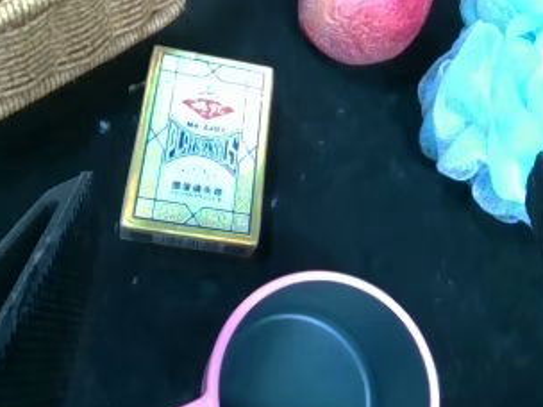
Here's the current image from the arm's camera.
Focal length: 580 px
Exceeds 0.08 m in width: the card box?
no
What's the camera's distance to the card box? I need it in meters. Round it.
about 0.27 m
